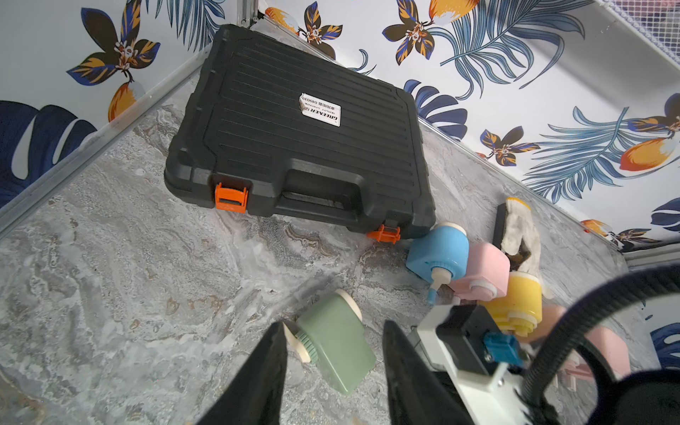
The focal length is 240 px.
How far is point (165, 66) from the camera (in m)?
0.409
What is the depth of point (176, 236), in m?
0.294
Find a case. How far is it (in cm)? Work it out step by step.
Location: (298, 139)
Endpoints: (187, 105), (430, 191)
Span in pixels = sqrt((430 - 187)**2 + (191 - 105)**2) = 258 px
Real span ~ 35.1 cm
Depth = focal length * real span / span in pixels = 240 * 35.1 / 258 = 32.7 cm
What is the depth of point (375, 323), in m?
0.337
